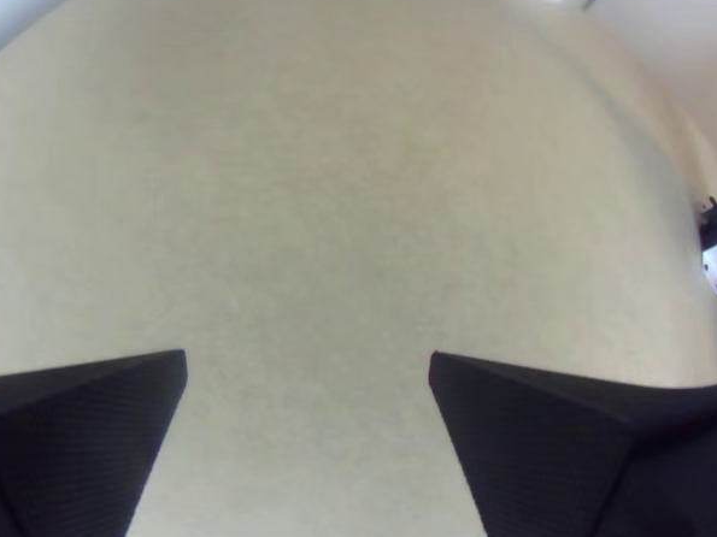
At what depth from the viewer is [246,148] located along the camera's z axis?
0.229 meters

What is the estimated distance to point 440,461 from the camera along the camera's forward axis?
206 millimetres

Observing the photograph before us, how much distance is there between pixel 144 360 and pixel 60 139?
0.653ft

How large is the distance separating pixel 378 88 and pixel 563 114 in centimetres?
18.9

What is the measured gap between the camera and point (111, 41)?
22.6cm

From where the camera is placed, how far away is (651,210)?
0.341 m

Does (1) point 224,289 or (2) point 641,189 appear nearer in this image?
(1) point 224,289

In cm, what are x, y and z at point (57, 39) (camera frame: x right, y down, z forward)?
(-21.9, -17.3, 21.3)

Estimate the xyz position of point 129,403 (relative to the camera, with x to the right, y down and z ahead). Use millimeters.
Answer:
(-47, 29, 74)

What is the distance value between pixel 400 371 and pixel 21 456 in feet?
0.624

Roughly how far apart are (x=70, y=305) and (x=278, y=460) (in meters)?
0.131

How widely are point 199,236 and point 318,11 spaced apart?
0.214m

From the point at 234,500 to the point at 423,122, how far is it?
259mm

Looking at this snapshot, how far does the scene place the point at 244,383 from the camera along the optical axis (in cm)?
19.0

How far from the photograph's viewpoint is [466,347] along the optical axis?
0.231m

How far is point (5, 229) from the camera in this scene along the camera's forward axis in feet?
0.558

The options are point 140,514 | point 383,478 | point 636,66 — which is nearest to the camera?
point 140,514

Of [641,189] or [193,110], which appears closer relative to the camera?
[193,110]

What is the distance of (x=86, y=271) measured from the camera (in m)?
0.181

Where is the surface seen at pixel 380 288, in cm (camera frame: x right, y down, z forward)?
(1.2, 1.1, 22.6)

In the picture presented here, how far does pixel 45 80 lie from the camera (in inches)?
7.95

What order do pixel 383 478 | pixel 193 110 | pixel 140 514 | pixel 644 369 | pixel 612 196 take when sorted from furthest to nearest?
pixel 612 196 → pixel 644 369 → pixel 193 110 → pixel 383 478 → pixel 140 514

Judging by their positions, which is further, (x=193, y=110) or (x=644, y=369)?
(x=644, y=369)
